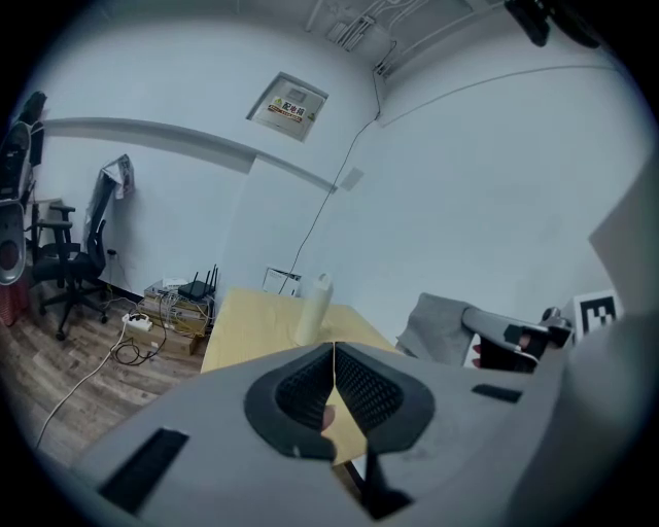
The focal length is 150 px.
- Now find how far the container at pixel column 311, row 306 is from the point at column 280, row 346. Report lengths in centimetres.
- It comes to 13.3 cm.
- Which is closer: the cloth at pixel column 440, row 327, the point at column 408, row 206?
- The cloth at pixel column 440, row 327 is nearer the lens.
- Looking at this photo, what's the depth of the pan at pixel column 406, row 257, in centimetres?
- I can't find the pan in this picture.
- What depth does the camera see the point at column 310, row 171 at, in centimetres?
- Somewhere near 105.0 cm.
